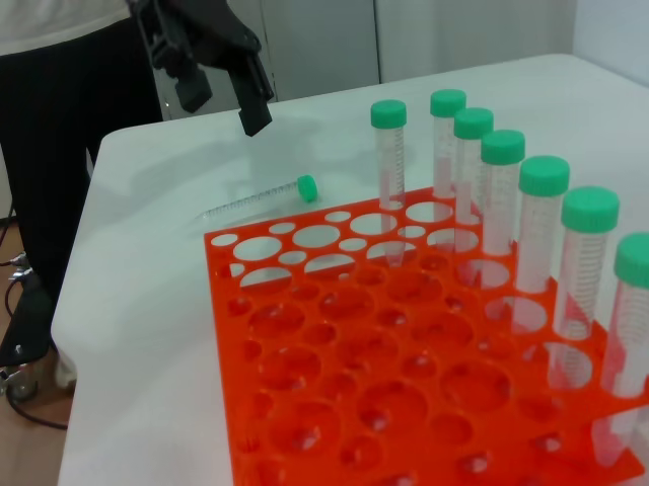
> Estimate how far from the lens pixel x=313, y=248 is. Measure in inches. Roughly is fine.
14 in.
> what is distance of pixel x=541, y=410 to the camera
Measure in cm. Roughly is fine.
Pixel x=541, y=410 sits about 25 cm away.
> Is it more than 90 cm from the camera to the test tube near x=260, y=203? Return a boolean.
false
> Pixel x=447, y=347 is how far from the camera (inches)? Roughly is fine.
12 in, roughly.
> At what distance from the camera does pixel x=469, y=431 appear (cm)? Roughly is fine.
25 cm.
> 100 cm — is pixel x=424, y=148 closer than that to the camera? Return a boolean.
true
